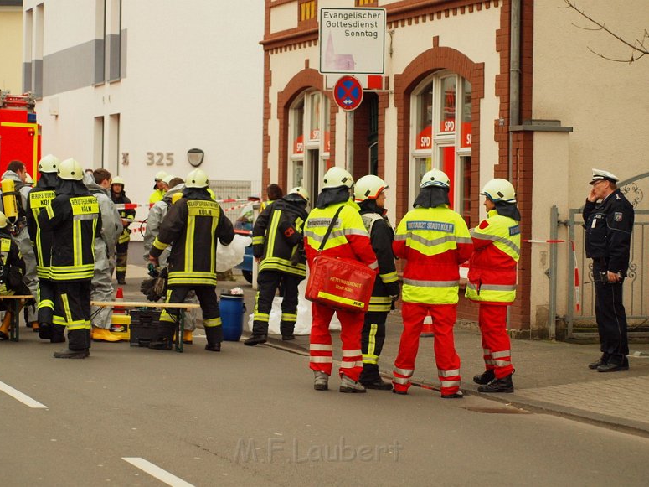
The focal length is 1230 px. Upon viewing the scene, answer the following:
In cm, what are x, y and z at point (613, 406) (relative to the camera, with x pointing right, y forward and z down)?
(244, 1043, 138)

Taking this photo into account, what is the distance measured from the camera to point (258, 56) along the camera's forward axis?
109 feet

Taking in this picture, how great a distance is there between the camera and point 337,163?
776 inches

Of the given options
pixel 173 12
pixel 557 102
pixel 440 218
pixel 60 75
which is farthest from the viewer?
pixel 60 75

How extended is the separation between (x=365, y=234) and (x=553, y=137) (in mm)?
5100

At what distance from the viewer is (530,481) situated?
758cm

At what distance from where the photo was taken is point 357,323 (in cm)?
1091

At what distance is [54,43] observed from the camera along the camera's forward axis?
40.6 metres

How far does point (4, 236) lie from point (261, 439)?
6.57 metres

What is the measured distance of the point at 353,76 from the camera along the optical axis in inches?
595

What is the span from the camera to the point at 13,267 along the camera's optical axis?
13935mm

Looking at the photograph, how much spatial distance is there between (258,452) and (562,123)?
851cm

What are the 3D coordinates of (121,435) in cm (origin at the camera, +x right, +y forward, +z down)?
(-141, 856, 133)

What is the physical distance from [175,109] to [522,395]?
23742 millimetres

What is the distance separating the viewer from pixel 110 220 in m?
14.3

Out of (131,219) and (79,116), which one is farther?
(79,116)

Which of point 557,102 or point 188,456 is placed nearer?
point 188,456

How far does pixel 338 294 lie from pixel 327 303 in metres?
0.14

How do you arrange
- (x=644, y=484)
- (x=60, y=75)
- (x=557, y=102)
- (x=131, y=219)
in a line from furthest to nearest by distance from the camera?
1. (x=60, y=75)
2. (x=131, y=219)
3. (x=557, y=102)
4. (x=644, y=484)

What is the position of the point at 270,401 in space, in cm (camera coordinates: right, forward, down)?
(-45, 1029, 131)

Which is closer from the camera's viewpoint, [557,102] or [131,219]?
[557,102]

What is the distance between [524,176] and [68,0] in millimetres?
27073

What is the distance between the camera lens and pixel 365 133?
64.9ft
